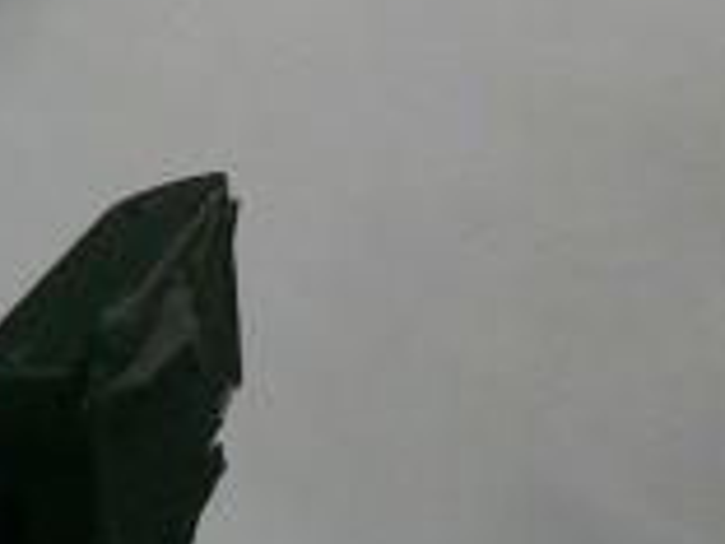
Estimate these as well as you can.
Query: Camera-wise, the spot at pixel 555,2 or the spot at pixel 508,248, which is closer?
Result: the spot at pixel 508,248
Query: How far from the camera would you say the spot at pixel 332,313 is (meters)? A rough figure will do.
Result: roughly 0.19 m
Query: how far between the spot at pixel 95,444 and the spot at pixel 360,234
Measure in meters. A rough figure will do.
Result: roughly 0.13 m
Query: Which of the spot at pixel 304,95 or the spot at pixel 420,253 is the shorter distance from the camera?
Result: the spot at pixel 420,253
